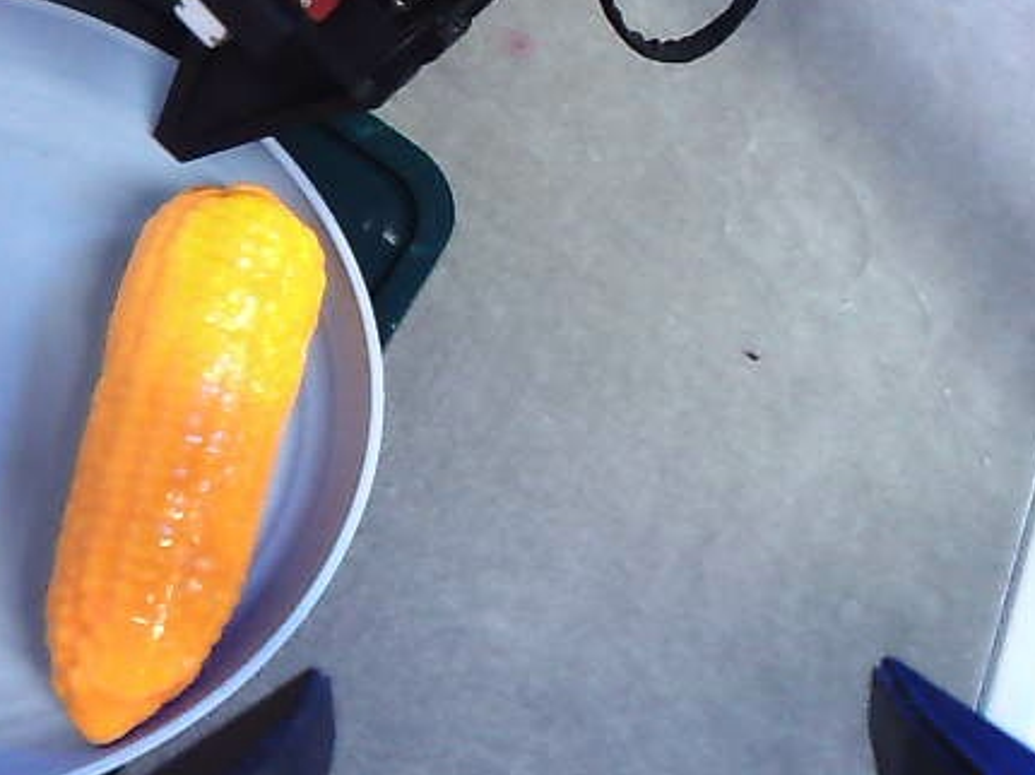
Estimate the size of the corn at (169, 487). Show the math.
Real size ≈ 13.7 cm
Endpoints: (104, 742), (248, 186)
Apparent size = √((248 - 104)² + (742 - 186)²) = 574 px
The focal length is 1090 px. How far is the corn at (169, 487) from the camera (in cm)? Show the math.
Depth = focal length × real size / apparent size = 1090 × 13.7 / 574 = 26.0 cm
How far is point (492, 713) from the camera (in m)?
0.315
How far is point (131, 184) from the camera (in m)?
0.306
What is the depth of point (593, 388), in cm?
35.6
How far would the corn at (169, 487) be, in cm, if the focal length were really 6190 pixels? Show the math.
Depth = focal length × real size / apparent size = 6190 × 13.7 / 574 = 147.7 cm
